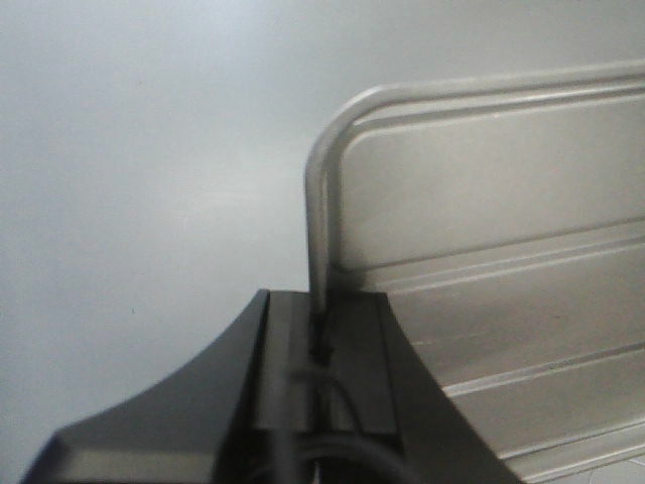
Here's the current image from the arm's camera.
What distance is the point at 326,229 from the camera at? Answer: Approx. 11.9 cm.
What is the depth value of the point at 594,196? Answer: Approx. 14.4 cm.
Order the point at 358,202 and the point at 358,458 by distance to the camera: which is closest? Answer: The point at 358,458.
From the camera, how far is the point at 251,426? Answer: Approx. 7.7 cm.
So how far away from us is the point at 560,241 in this picture? Answer: Approx. 14.7 cm.
What is the depth value of the point at 606,165? Answer: Approx. 14.0 cm.
How far off is the point at 606,165 from the point at 358,458? Answer: Approx. 11.2 cm.
